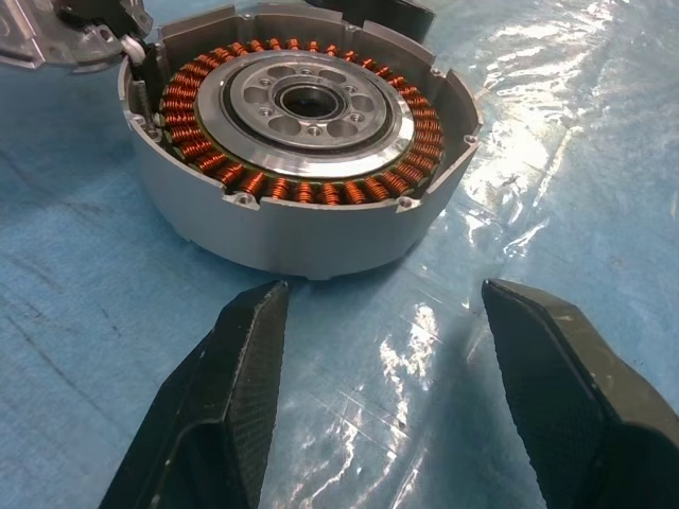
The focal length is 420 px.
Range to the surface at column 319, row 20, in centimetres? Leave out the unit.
13.7
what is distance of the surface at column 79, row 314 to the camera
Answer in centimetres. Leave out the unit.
9.3
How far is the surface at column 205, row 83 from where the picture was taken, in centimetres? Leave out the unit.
11.3
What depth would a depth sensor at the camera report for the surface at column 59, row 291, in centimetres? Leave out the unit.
9.6
